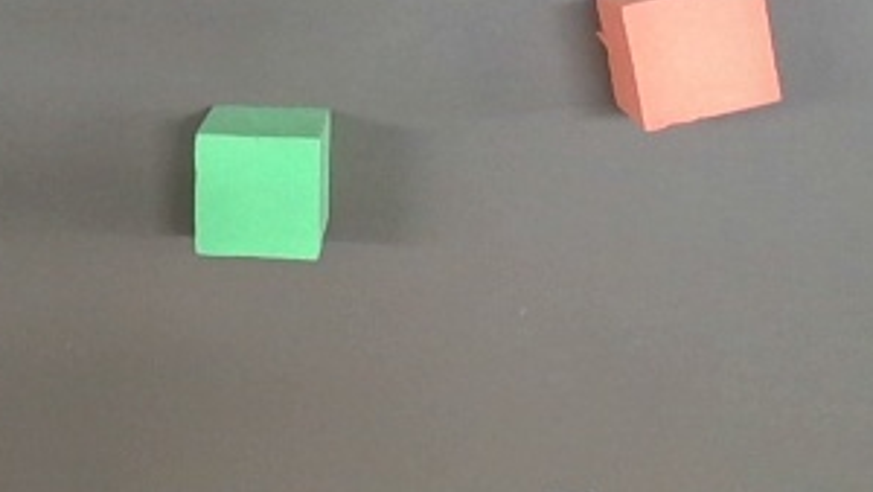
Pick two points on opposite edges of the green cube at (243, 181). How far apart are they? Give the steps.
Physical size ~ 6.1 cm
Edges: (197, 180), (328, 185)
Size in the image = sqrt((328 - 197)**2 + (185 - 180)**2) = 131 px
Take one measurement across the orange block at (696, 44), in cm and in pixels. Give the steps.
Physical size ~ 6.8 cm
Edges: (612, 64), (768, 28)
Size in the image = sqrt((768 - 612)**2 + (64 - 28)**2) = 160 px
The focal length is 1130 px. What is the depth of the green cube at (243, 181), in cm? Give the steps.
Depth = focal length * physical size / size in the image = 1130 * 6.1 / 131 = 52.6 cm
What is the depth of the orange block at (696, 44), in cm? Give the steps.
Depth = focal length * physical size / size in the image = 1130 * 6.8 / 160 = 48.0 cm
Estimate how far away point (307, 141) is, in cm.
52.2
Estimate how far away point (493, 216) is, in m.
0.58
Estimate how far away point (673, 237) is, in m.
0.57
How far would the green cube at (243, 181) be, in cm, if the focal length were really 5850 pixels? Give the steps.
Depth = focal length * physical size / size in the image = 5850 * 6.1 / 131 = 272.4 cm
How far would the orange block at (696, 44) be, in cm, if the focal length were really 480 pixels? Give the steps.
Depth = focal length * physical size / size in the image = 480 * 6.8 / 160 = 20.4 cm
